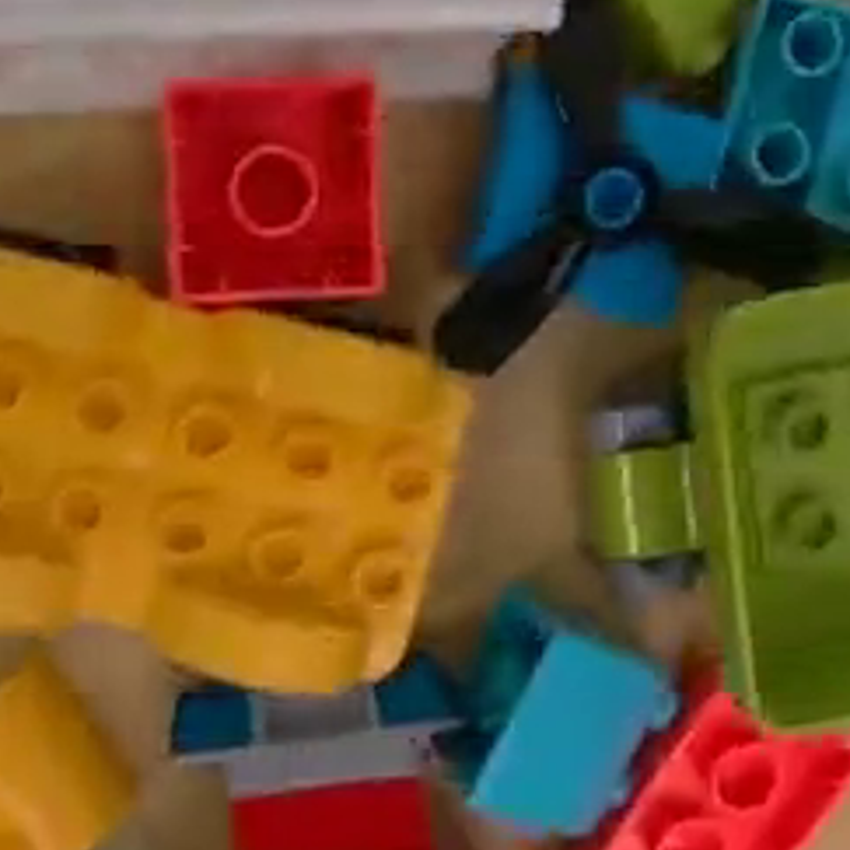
Q1. How far does the camera sit from the yellow wheeled block at (61, 442)? Spell it out.
A1. two hundred thirteen millimetres

Q2. Would you mind estimating how wide the red block at (271, 159) is? Spell it out.
A2. thirty-one millimetres

Q3. distance from camera to the red block at (271, 159)? Spell it out.
A3. two hundred six millimetres

